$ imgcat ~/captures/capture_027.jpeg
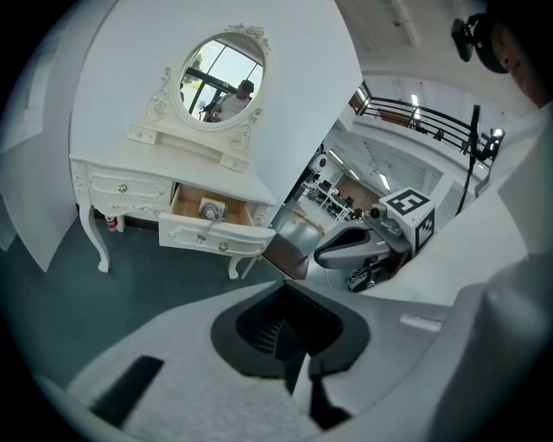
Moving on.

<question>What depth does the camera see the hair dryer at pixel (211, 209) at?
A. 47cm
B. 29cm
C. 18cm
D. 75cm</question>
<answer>A</answer>
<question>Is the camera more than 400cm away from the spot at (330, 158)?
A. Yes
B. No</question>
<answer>A</answer>
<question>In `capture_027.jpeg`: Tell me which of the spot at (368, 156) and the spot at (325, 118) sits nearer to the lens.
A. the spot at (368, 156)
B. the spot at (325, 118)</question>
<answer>B</answer>
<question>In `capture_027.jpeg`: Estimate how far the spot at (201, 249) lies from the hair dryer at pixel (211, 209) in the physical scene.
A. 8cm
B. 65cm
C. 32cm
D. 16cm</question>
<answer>D</answer>
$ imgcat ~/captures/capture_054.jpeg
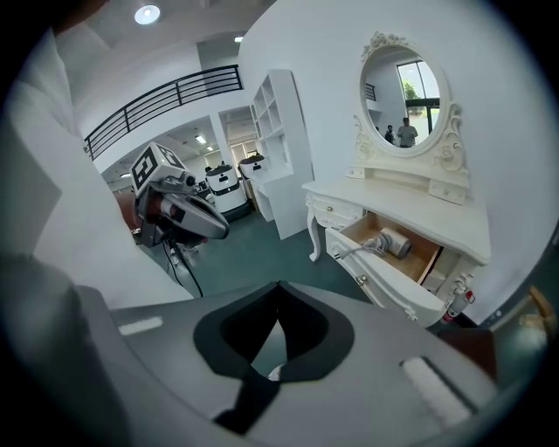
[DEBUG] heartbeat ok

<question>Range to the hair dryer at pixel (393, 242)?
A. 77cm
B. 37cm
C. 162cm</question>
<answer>B</answer>
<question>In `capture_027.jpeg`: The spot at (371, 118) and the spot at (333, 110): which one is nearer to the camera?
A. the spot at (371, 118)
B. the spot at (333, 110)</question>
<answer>B</answer>
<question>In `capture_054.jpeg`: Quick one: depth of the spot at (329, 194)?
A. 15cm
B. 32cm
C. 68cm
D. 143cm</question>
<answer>C</answer>
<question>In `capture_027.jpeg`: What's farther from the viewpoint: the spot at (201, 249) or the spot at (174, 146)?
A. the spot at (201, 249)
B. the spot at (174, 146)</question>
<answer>B</answer>
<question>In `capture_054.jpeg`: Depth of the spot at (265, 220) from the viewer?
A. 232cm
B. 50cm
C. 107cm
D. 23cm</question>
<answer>A</answer>
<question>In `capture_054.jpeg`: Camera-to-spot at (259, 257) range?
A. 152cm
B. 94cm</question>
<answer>A</answer>
